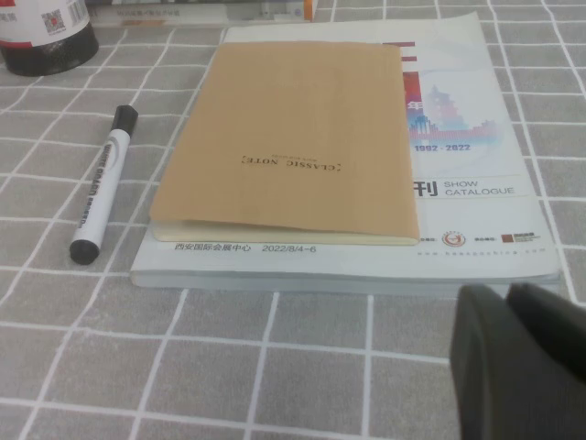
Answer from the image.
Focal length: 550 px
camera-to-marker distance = 34 centimeters
